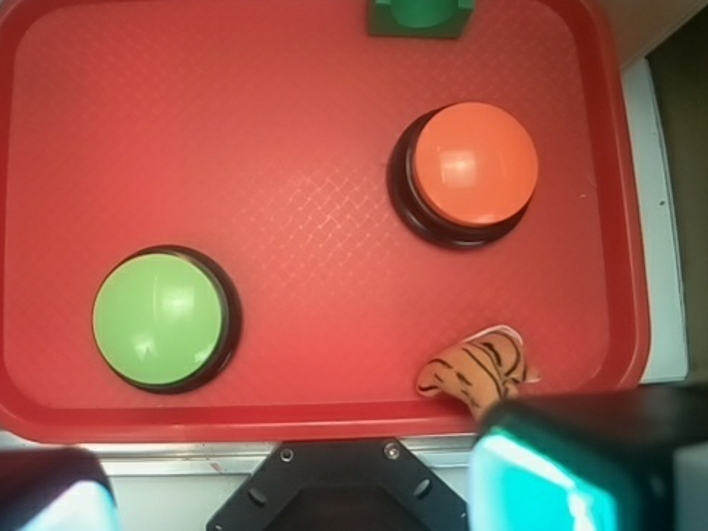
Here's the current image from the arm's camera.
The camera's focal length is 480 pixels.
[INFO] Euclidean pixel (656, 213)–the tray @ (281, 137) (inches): 9.7
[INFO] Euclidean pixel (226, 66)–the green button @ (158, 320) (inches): 6.6
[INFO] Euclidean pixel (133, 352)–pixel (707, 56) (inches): 14.6
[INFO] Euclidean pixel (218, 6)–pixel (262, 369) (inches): 9.2
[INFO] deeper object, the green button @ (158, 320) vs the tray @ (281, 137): tray
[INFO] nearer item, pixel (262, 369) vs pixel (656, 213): pixel (262, 369)
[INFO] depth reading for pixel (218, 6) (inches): 12.2
